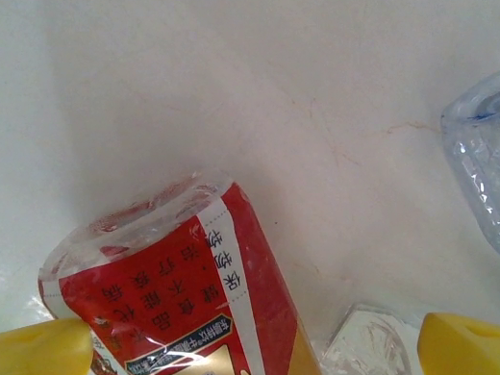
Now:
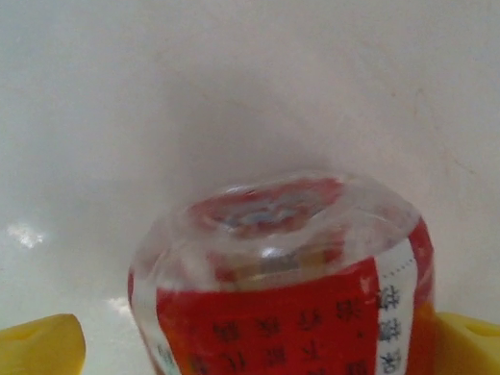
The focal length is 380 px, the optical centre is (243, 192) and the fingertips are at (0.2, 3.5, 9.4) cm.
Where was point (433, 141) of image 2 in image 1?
[325, 140]
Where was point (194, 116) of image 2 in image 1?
[135, 118]
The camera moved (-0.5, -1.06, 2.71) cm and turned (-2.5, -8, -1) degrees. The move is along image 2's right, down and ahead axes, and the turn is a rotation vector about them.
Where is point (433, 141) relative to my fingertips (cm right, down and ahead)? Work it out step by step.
In image 1: (325, 140)
Lens distortion: small
With the camera's turn undone = (325, 140) rotated by (2.5, 8, 1) degrees = (385, 122)
Parallax in x = 385 - 433 = -48 px
Pixels from centre = 385 - 243 = 142 px
Depth = (focal length * move right - pixels from centre * move ahead) / parallax = (380 * (-0.5) - 142 * 2.71) / (-48) = (-190 - 384.82) / (-48) = -574.82 / (-48) = 12.0 cm
Right of the camera = (x - centre x) * depth / focal length = (433 - 243) * 12.0 / 380 = 6.0 cm
Down from the camera = (y - centre y) * depth / focal length = (141 - 192) * 12.0 / 380 = -1.6 cm
Offset = (right, down, depth) - fingertips = (6.0, -1.6, 12.0) - (0.2, 3.5, 9.4) = (5.8, -5.1, 2.6) cm
Would closing now pinch that exact spot? no
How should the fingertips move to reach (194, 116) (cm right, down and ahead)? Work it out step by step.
In image 1: (135, 118)
Lens distortion: small
With the camera's turn undone = (135, 118) rotated by (2.5, 8, 1) degrees = (191, 102)
Parallax in y = 102 - 116 = -14 px
Pixels from centre = 102 - 192 = -90 px
Depth = (focal length * move down - pixels from centre * move ahead) / parallax = (380 * (-1.06) - (-90) * 2.71) / (-14) = (-402.8 - (-243.9)) / (-14) = -158.9 / (-14) = 11.3 cm
Right of the camera = (x - centre x) * depth / focal length = (194 - 243) * 11.3 / 380 = -1.5 cm
Down from the camera = (y - centre y) * depth / focal length = (116 - 192) * 11.3 / 380 = -2.3 cm
Offset = (right, down, depth) - fingertips = (-1.5, -2.3, 11.3) - (0.2, 3.5, 9.4) = (-1.7, -5.8, 1.9) cm
Would closing now pinch that exact spot? no
